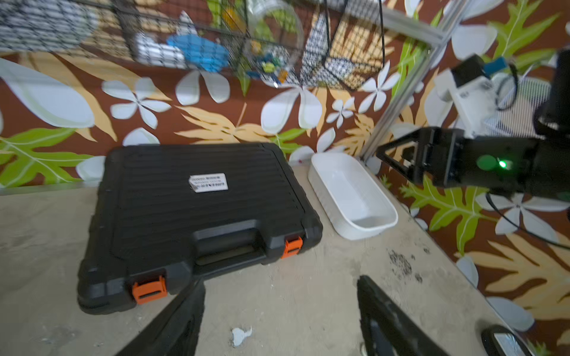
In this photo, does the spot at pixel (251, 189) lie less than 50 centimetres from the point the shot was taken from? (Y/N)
Y
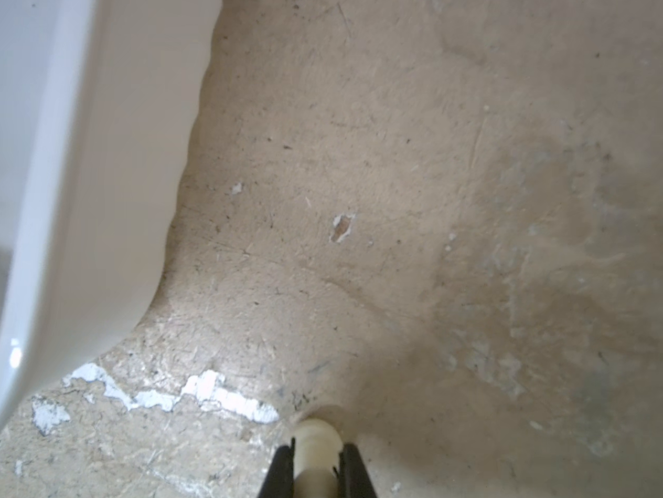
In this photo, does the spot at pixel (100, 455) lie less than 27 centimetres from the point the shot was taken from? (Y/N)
Y
